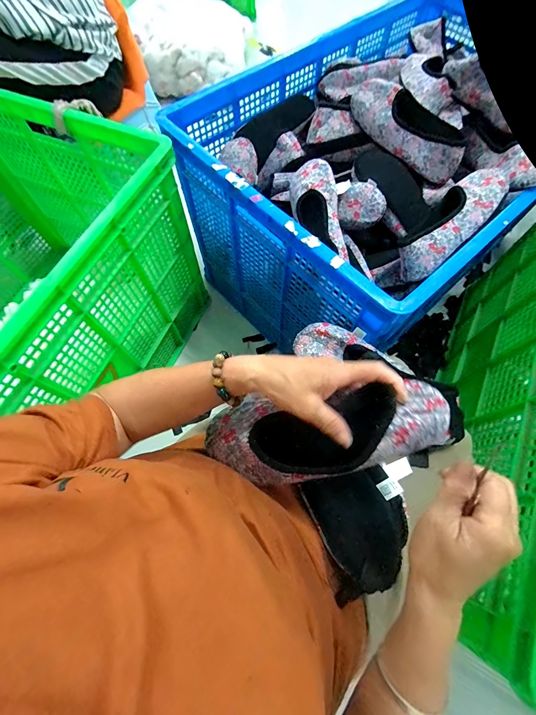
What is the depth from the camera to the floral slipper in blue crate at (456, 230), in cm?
59.0
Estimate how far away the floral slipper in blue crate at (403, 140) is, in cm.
65.1
